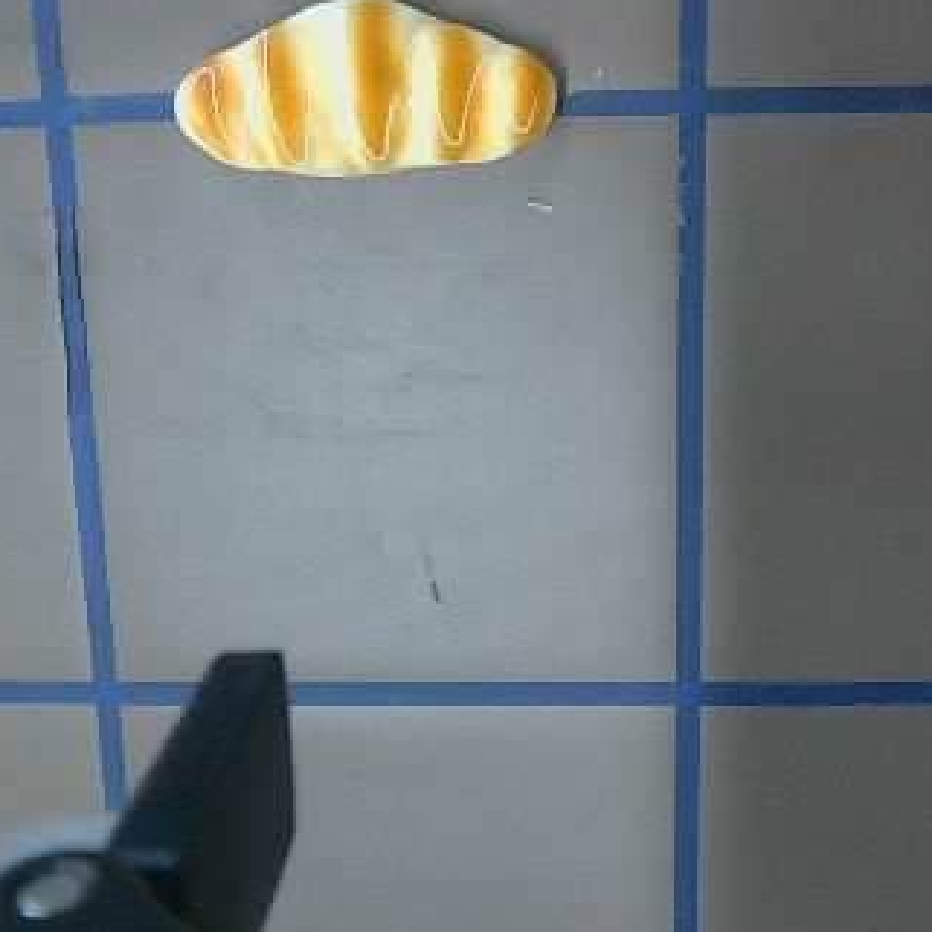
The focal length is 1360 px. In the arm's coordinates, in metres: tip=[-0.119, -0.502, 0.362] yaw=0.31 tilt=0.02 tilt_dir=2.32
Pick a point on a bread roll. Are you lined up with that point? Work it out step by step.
Bread roll: pixel (367, 85)
Where the gripper would land: (659, 264)
Error right in the picture: about -0.101 m
Error up in the picture: about 0.068 m
Picture right, in the arm's axes = (cos(yaw), sin(yaw)) = (cos(0.31), sin(0.31)) = (0.952, 0.305)
Picture up, in the arm's axes = (-sin(yaw), cos(yaw)) = (-0.305, 0.952)
Move = error right * picture right + error up * picture up = -0.101 * (0.952, 0.305) + 0.068 * (-0.305, 0.952) = (-0.117, 0.034) m
New position = tip + move = (-0.119, -0.502) + (-0.117, 0.034) = (-0.236, -0.468) m
Length of the move = sqrt((-0.117)^2 + 0.034^2) = 0.122 m
Lined up (within 0.02 m)? 0.122 >= 0.02, so no
